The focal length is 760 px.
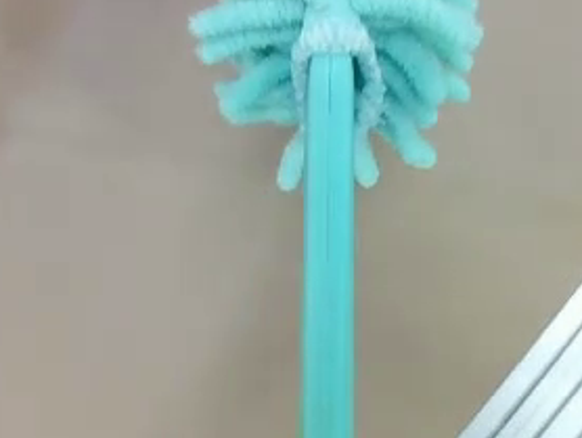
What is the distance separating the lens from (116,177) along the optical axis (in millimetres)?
403

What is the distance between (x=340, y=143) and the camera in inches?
5.86

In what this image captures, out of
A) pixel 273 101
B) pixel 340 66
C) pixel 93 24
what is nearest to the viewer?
pixel 340 66

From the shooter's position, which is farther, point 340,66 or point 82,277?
point 82,277

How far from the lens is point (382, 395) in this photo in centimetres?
40.9

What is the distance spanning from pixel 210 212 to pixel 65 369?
0.121m

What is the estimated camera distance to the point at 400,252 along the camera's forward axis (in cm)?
40.4

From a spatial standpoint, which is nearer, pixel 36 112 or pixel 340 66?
pixel 340 66

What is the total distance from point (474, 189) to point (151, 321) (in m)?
0.188

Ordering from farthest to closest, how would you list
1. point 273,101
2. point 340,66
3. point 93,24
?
point 93,24, point 273,101, point 340,66

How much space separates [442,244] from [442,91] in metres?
0.240

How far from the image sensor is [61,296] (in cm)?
40.7

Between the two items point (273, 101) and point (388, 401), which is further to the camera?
point (388, 401)

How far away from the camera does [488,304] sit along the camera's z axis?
405mm

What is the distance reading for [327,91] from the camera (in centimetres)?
15.1

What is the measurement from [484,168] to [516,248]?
47 millimetres

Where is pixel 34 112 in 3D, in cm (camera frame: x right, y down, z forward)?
(-14.0, -6.1, 40.1)

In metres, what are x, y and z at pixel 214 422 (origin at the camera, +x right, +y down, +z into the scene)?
(-0.043, 0.112, 0.411)

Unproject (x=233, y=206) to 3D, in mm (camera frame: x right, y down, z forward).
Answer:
(-30, -7, 403)

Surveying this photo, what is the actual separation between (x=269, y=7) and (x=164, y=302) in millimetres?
273

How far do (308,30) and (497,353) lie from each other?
29.9 cm

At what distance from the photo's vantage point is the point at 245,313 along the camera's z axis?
407 millimetres

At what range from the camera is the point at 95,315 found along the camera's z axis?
0.408 m
